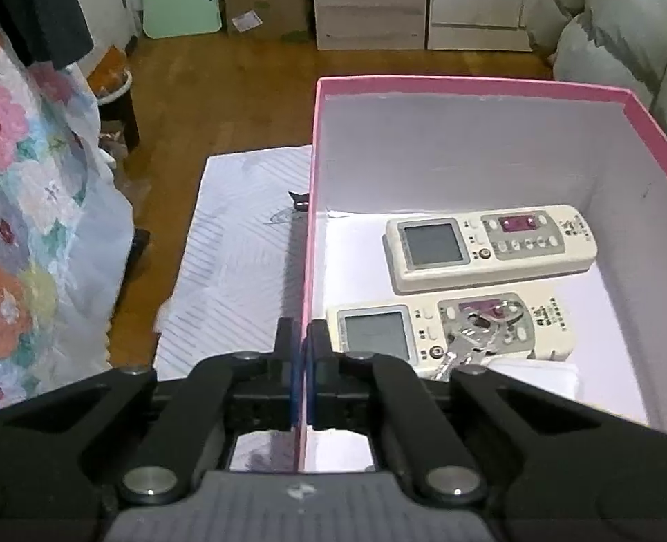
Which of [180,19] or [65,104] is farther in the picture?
[180,19]

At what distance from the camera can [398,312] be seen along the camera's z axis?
0.943 feet

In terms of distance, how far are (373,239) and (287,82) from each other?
164.4cm

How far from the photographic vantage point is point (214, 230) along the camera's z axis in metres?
0.350

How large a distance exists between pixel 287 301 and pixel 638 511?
270 millimetres

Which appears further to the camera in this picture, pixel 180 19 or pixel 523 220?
pixel 180 19

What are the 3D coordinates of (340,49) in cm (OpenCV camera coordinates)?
(3.7, -90.4, 198.1)

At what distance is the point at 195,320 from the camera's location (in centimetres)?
30.3

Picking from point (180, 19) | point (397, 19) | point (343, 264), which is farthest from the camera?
point (180, 19)

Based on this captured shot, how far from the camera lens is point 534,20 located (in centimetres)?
127.9

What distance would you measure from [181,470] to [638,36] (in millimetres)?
1079

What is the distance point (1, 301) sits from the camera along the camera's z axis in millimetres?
714

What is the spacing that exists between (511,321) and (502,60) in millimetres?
1958

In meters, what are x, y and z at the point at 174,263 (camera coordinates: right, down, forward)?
(-0.409, -0.015, 1.290)

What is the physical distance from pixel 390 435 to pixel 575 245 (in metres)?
0.286

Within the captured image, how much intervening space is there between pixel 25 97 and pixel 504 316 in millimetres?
933

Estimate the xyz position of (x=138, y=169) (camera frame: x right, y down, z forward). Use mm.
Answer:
(-618, -317, 1535)

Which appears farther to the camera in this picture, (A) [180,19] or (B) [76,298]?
(A) [180,19]

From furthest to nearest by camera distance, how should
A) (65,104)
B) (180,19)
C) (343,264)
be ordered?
(180,19)
(65,104)
(343,264)

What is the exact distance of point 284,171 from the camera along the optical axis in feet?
1.279

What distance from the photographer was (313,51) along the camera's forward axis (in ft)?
6.472

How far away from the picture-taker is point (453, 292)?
0.299m

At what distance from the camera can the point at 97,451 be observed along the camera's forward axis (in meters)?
0.068
